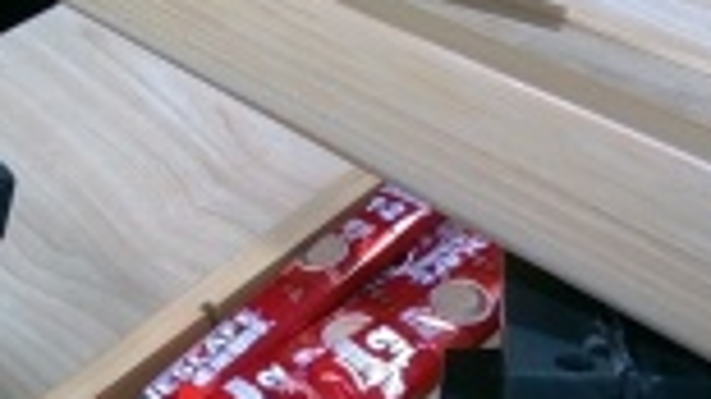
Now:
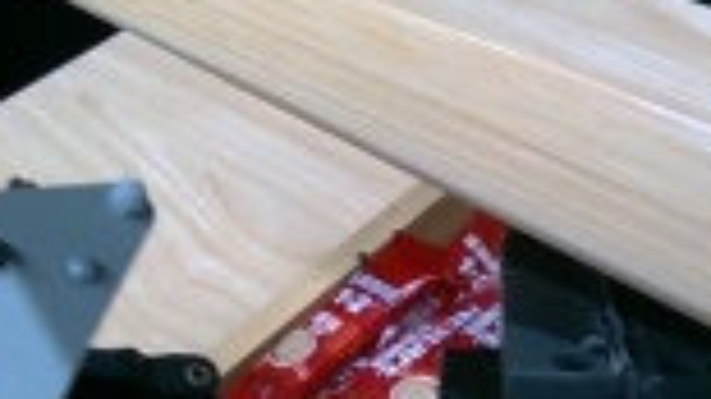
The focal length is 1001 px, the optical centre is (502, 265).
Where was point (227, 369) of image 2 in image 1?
[252, 275]
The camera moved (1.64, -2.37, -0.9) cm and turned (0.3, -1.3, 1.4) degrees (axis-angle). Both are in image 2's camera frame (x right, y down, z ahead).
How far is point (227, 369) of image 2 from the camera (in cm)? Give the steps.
In image 1: (252, 275)
Lens distortion: small
With the camera's turn undone = (252, 275) rotated by (-0.3, 1.3, -1.4) degrees = (276, 286)
Disparity in y = 286 - 369 = -83 px
Pixels from centre = 286 - 265 = 21 px
Depth = (focal length * move down - pixels from centre * move ahead) / disparity = (1001 * (-2.37) - 21 * (-0.9)) / (-83) = (-2372.37 - (-18.9)) / (-83) = -2353.47 / (-83) = 28.4 cm
